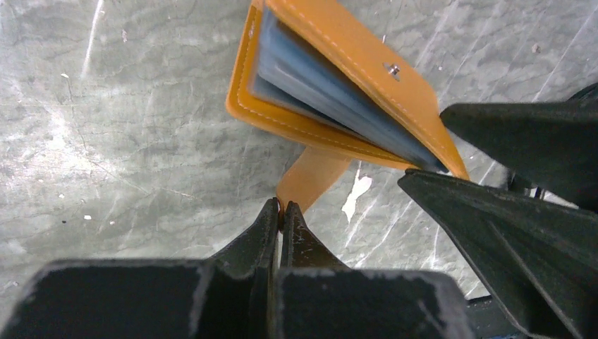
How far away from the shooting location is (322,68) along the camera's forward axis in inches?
3.82

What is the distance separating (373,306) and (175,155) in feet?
0.47

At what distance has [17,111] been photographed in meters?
0.13

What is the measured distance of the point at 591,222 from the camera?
0.09m

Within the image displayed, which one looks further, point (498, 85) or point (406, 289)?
point (498, 85)

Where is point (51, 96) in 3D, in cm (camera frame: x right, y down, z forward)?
(-10.4, -3.2, 12.7)

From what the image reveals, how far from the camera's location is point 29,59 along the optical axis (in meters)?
0.12

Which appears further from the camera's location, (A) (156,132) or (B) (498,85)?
(B) (498,85)

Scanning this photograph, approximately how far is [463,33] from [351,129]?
0.12 m

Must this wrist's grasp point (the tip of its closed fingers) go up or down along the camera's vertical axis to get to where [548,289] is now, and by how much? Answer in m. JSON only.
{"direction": "down", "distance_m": 0.024}

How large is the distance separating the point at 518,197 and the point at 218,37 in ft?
0.45

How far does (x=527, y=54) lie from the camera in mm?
199

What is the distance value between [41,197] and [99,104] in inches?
2.09

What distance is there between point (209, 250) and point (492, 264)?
0.14 metres

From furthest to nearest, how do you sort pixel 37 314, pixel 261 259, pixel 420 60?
pixel 420 60 > pixel 261 259 > pixel 37 314

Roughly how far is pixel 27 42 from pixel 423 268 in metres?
0.28

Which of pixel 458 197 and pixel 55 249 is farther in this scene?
pixel 55 249

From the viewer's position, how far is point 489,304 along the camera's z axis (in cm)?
30.7

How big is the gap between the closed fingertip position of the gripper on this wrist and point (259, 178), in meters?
0.03

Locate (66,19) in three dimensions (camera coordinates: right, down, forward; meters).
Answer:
(-0.092, -0.060, 0.119)

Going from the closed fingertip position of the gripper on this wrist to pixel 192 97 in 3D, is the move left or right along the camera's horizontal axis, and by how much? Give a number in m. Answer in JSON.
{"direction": "left", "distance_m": 0.044}

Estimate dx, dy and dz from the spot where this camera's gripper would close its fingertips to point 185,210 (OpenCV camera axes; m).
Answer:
(-0.055, 0.004, 0.017)

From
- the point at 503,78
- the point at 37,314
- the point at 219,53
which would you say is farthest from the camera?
the point at 503,78

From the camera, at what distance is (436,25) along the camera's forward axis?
0.17m

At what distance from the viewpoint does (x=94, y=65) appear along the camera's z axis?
0.13m

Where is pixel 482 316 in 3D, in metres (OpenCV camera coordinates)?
(0.191, 0.150, 0.312)

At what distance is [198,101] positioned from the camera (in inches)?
5.76
